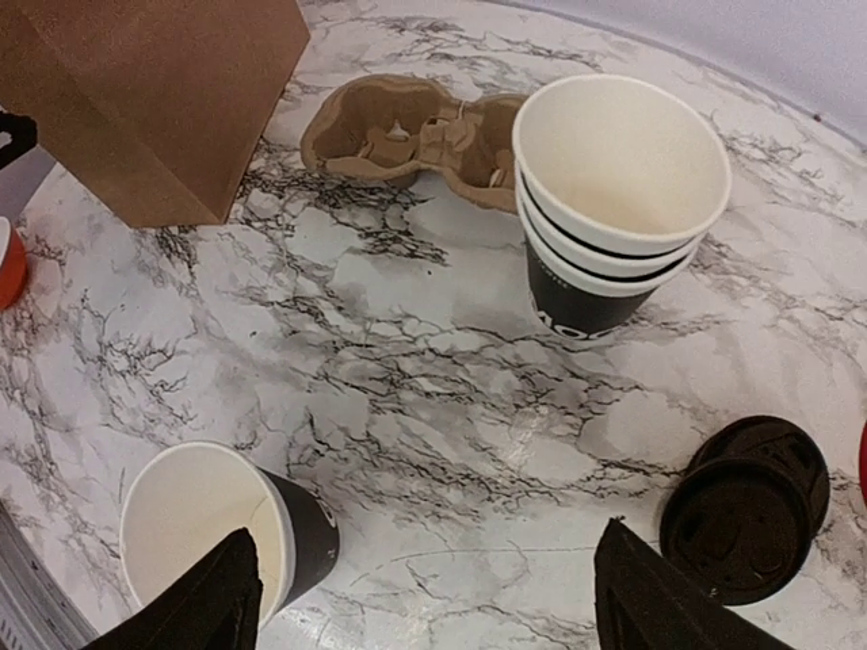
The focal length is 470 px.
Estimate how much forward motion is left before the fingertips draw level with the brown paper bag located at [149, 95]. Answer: About 236mm.
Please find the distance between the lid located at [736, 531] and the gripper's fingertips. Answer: Distance is 191mm.
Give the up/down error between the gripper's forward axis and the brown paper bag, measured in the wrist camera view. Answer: Target offset 114mm up.
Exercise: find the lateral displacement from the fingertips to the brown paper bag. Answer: My estimate is 185mm left.
